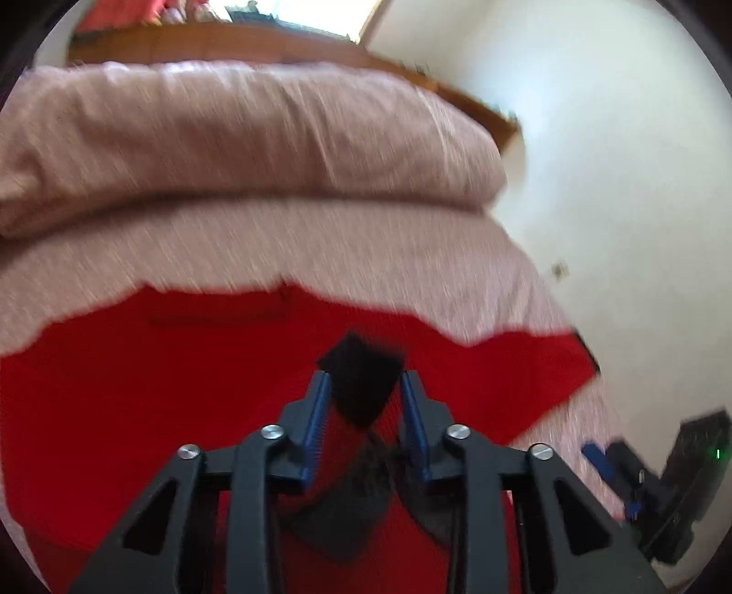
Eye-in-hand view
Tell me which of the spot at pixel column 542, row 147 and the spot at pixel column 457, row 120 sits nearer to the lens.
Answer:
the spot at pixel column 457, row 120
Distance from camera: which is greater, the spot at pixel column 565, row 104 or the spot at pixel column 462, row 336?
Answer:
the spot at pixel column 565, row 104
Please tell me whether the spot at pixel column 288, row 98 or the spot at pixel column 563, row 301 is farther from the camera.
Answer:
the spot at pixel column 563, row 301
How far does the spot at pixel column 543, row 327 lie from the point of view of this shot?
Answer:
42.3 cm
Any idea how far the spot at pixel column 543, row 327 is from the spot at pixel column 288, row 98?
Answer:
52.8 cm
